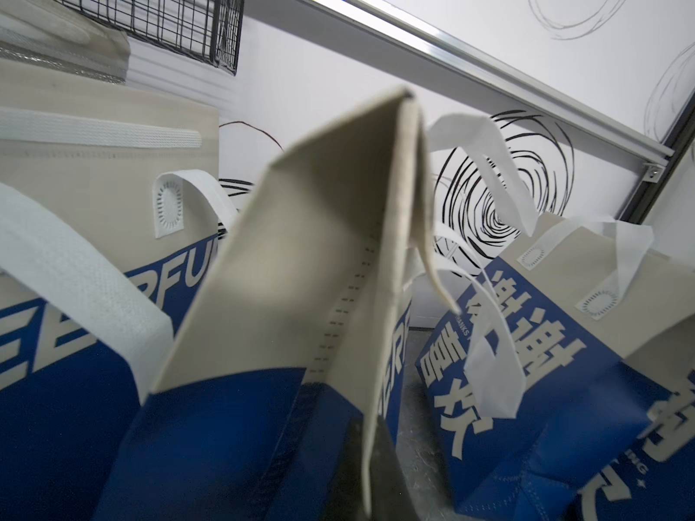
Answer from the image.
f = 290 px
Tell me how far it is between the point at (37, 83) and the point at (308, 47). Give it in m. Digits only.
Answer: 0.340
Could you estimate how far the point at (269, 114) is from the camera? Give it in m. Digits only.
Answer: 0.406
Which one is deeper in the image, the point at (308, 47) or the point at (582, 497)?
Answer: point at (308, 47)
What's the camera depth reading for the point at (595, 196)? Give it in m. Digits only.
Answer: 0.593
Tell me the distance from the camera to the point at (67, 357). Give it in m. Digits only.
Answer: 0.144
Please determine how far apart the point at (489, 269) and the point at (582, 497) are. Give it in m. Digits only.
Answer: 0.233
What depth does the camera see the point at (489, 269) at? Give it in m. Digits only.
Answer: 0.366
